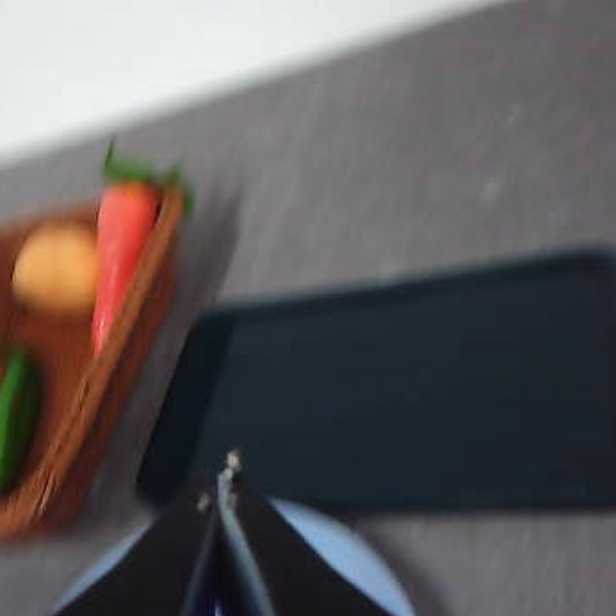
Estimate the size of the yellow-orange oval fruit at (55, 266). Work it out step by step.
Real span ≈ 6.3 cm
Endpoints: (55, 225), (55, 312)
Span in pixels = 312 - 225 = 87 px
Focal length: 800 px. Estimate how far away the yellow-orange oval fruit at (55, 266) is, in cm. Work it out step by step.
Distance = focal length × real span / span in pixels = 800 × 6.3 / 87 = 57.9 cm
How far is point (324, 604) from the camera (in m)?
0.088
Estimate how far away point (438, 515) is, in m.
0.370
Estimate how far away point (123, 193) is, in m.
0.547
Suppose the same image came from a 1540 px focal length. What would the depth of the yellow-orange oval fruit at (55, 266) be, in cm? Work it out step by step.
Distance = focal length × real span / span in pixels = 1540 × 6.3 / 87 = 111.5 cm
